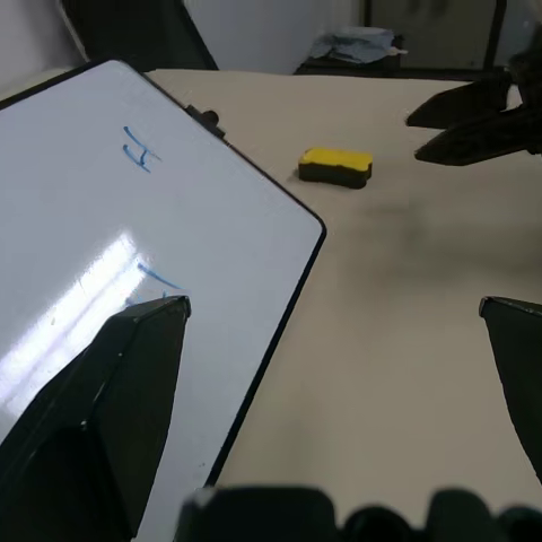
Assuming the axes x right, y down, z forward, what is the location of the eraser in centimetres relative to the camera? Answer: [3.3, -10.1, 42.6]
